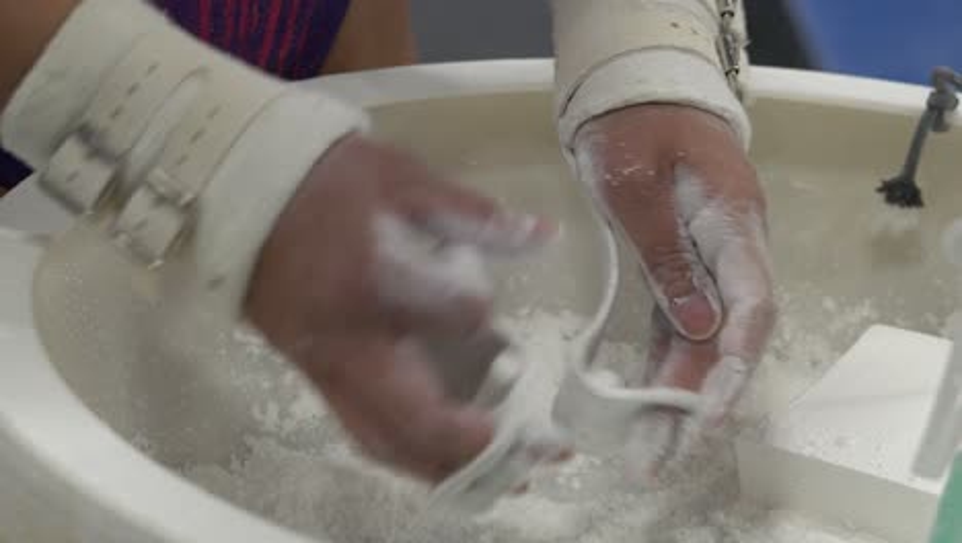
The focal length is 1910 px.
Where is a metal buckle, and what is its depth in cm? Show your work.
Pixel: (153, 221)
Edge pixels: (138, 260), (169, 177)
Size in pixels = √((169 − 138)² + (260 − 177)²) = 89 px
Real size ≈ 3.2 cm
Distance from the camera = focal length × real size ÷ size in pixels = 1910 × 3.2 ÷ 89 = 68.7 cm
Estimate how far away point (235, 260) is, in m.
0.662
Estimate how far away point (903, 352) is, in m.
0.914
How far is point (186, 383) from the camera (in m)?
0.848
